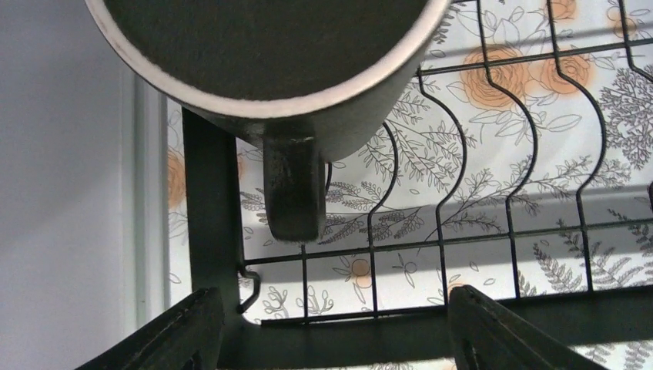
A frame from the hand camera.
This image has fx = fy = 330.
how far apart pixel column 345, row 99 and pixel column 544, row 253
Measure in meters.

0.183 m

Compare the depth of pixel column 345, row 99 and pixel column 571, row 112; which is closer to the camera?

pixel column 345, row 99

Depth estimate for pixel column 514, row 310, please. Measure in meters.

0.184 m

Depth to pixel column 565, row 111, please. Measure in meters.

0.194 m

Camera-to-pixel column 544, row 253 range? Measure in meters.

0.190 m

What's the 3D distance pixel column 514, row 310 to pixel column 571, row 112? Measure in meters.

0.119 m

